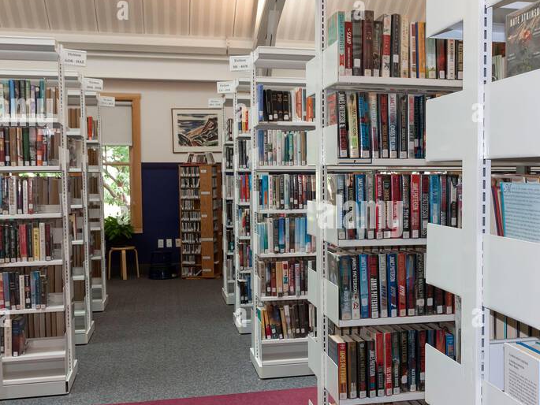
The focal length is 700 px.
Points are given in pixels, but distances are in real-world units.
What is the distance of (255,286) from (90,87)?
3203mm

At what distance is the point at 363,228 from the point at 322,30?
89 cm

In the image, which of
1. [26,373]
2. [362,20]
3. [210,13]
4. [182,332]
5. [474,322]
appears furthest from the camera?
[210,13]

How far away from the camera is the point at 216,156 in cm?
1139

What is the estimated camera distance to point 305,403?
4672 millimetres

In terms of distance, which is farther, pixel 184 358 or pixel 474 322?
pixel 184 358

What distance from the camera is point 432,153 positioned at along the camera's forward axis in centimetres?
190

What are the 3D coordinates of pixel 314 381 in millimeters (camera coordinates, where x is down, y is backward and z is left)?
(1367, -5239, -341)

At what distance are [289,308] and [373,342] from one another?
2602 millimetres

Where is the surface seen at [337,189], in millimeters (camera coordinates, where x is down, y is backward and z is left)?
(-55, -3000, -290)

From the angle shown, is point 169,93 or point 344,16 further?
point 169,93

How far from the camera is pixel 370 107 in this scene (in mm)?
3063

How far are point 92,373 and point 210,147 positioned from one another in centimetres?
636

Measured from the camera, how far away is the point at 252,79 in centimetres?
574

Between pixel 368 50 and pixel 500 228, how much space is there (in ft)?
5.04

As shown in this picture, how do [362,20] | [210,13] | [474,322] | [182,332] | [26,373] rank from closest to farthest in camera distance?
[474,322] → [362,20] → [26,373] → [182,332] → [210,13]

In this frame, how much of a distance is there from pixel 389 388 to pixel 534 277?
67.6 inches

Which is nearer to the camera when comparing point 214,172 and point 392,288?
point 392,288

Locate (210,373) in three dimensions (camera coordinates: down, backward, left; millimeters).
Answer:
(1351, -5539, 463)

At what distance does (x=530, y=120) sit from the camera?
55.6 inches

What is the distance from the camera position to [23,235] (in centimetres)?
525

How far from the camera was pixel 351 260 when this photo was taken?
2.99 metres

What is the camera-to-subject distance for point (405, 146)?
309 centimetres
